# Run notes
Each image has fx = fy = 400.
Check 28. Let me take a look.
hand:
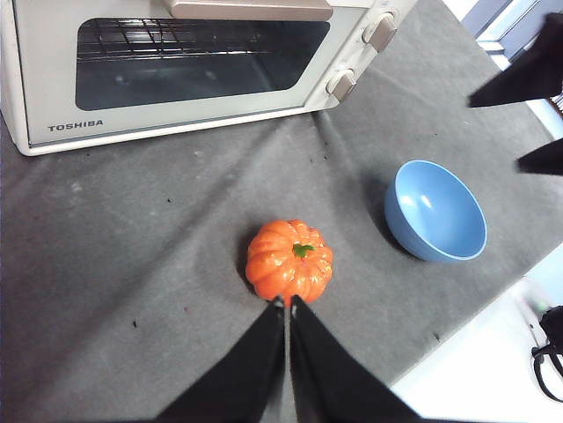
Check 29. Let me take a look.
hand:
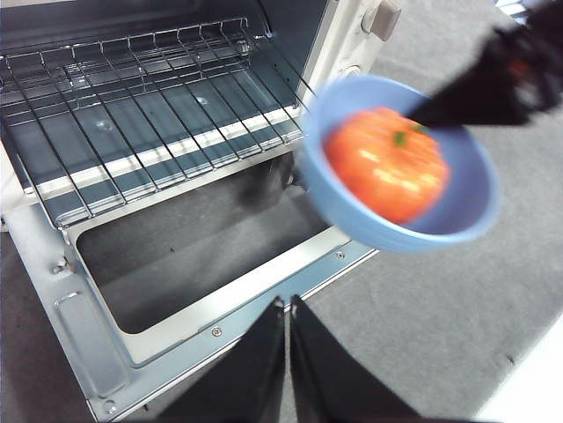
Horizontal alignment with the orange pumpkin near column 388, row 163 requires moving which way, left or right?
Right.

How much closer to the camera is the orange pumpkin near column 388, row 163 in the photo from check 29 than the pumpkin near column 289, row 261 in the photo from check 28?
10.0 centimetres.

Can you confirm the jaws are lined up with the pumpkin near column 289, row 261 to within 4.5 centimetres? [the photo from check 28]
No.

